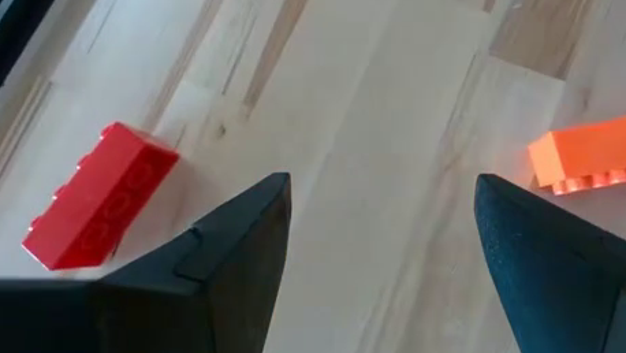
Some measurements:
Operator: Would moving the gripper 3 cm in its pointing direction leave it still before the red block at 75,236?
Robot: Yes
Operator: Gripper-to-red block at 75,236 alignment offset, please. (in centimeters) A rough figure will do. Reply in plain English.
Robot: Lining up the fingers on the red block at 75,236 means moving them 12 cm to the left and 5 cm down.
